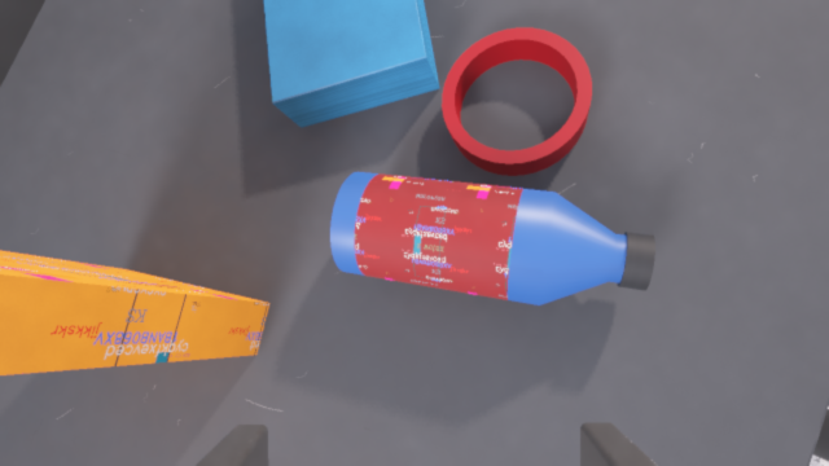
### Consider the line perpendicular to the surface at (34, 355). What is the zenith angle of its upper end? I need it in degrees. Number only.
90

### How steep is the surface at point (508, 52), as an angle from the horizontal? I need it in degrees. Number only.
90

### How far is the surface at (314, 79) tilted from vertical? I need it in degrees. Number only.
90

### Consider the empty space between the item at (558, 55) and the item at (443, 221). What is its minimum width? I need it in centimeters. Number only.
2

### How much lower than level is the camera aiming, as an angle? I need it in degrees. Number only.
71

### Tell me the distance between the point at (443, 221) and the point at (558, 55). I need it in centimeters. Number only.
14

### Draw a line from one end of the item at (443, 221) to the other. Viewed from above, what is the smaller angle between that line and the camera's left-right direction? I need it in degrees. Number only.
11

